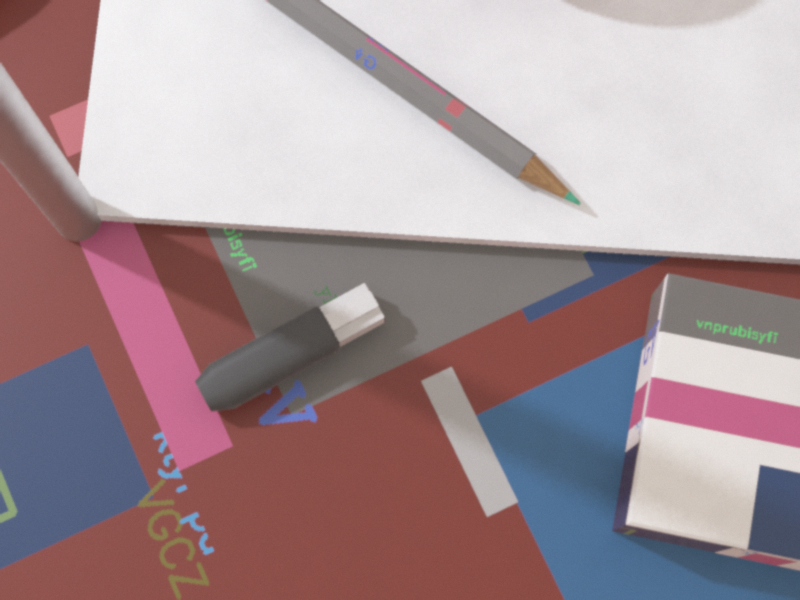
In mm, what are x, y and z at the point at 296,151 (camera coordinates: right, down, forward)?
(-31, -44, 402)

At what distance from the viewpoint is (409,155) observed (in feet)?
1.317

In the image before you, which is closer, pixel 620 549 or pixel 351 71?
pixel 620 549

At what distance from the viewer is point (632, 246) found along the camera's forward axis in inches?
15.56

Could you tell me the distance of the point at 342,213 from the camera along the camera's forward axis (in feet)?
1.303

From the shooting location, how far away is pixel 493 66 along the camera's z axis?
0.408m

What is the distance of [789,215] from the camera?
15.66 inches

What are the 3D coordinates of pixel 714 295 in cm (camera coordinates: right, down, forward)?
(8.6, -0.1, 37.2)

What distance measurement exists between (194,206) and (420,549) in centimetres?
11.8

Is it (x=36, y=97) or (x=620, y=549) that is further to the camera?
(x=36, y=97)

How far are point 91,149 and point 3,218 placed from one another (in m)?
0.033

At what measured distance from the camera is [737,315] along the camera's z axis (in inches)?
14.60

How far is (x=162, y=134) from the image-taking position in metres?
0.403

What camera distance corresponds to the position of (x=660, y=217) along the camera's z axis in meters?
0.397

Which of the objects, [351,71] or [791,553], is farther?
[351,71]

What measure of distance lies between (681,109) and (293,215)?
0.393 ft

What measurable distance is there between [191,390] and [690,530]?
145 mm
